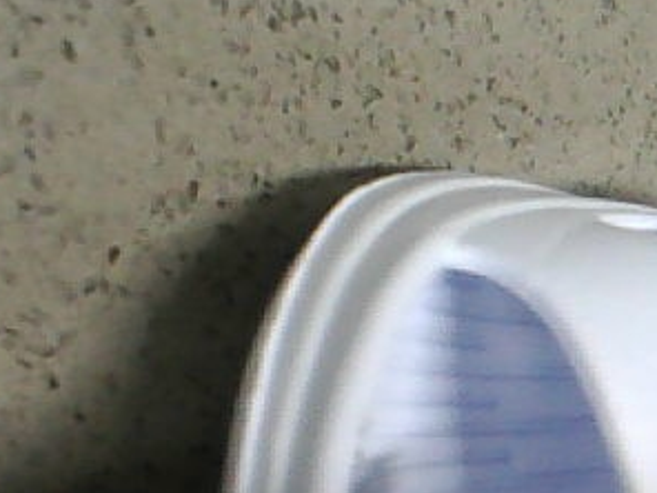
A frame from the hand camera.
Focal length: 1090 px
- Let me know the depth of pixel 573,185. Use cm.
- 20.1 centimetres
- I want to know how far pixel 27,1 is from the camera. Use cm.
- 12.9 centimetres
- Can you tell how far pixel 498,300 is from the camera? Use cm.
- 13.9 centimetres
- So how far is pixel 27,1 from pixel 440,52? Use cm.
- 7.3 centimetres
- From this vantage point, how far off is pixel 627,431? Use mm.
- 128 millimetres
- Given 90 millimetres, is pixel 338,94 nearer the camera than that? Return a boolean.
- false
